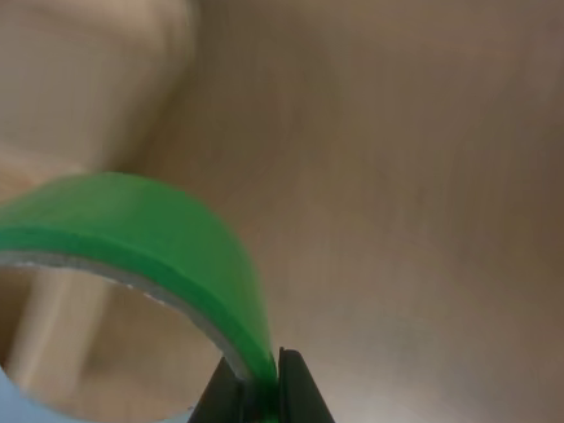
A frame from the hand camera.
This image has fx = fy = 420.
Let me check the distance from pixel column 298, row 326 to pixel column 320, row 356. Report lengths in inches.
1.1 inches

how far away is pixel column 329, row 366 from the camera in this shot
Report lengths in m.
0.322 meters

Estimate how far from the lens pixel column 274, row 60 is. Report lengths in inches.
13.8 inches

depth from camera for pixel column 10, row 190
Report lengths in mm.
302 millimeters

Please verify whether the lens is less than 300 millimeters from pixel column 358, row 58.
no

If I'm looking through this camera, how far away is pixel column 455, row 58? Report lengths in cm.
37.5 centimeters

